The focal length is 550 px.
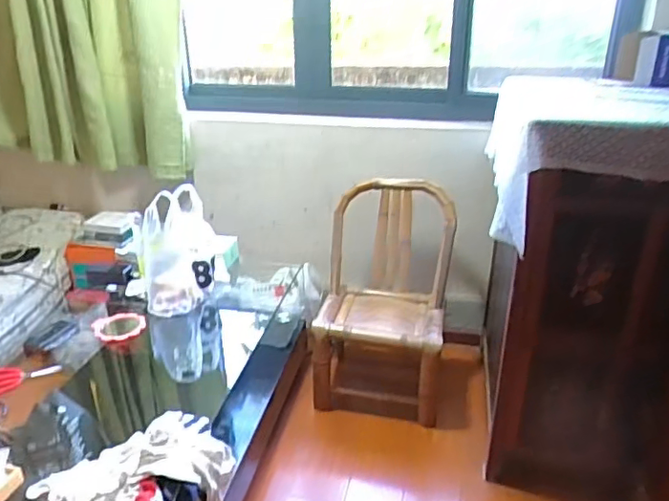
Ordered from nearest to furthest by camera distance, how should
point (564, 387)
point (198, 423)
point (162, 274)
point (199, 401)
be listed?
point (198, 423)
point (564, 387)
point (162, 274)
point (199, 401)

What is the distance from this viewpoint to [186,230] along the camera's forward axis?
5.394 feet

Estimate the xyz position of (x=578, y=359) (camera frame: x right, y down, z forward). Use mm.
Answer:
(575, 257, 1303)

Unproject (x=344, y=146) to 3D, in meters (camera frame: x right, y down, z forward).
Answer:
(0.039, -0.400, 2.136)

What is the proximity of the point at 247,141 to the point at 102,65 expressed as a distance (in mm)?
603

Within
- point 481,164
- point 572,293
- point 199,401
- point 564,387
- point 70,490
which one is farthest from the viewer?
point 199,401

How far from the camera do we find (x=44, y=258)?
2186 millimetres

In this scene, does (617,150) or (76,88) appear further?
(76,88)

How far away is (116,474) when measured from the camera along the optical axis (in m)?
0.98

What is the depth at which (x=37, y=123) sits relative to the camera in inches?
87.81

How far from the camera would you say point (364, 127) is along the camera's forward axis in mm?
2090

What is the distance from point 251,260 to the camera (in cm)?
234.9

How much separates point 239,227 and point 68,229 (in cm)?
71.0

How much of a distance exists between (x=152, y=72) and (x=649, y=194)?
1.66m

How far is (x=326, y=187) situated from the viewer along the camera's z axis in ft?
7.23

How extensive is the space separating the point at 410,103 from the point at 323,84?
1.275ft

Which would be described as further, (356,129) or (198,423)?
(356,129)

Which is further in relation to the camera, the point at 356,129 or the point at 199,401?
the point at 199,401

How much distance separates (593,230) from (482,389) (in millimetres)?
826

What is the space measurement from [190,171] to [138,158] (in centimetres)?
24.8

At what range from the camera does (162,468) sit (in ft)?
3.19

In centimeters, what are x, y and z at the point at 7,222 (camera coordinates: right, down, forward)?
(-139.1, -12.0, 235.4)

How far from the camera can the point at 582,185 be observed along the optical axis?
1.19 meters
